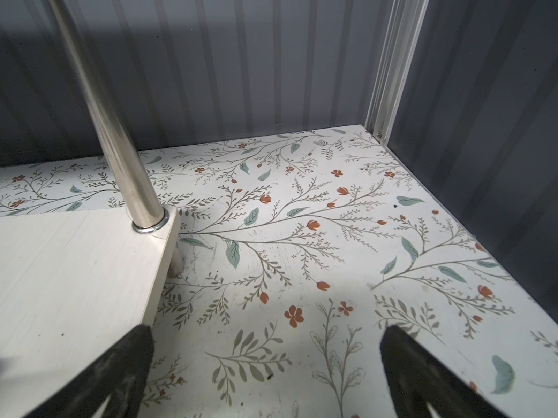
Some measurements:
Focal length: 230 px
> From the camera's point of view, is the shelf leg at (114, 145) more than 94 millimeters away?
Yes
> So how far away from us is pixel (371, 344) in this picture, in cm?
19.3 centimeters.
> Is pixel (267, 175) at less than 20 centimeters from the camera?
No
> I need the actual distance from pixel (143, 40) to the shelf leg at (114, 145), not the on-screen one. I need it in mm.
Around 298 millimeters, point to point.
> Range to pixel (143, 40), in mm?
That's 343 millimeters.
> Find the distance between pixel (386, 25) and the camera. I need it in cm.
38.7 centimeters from the camera.
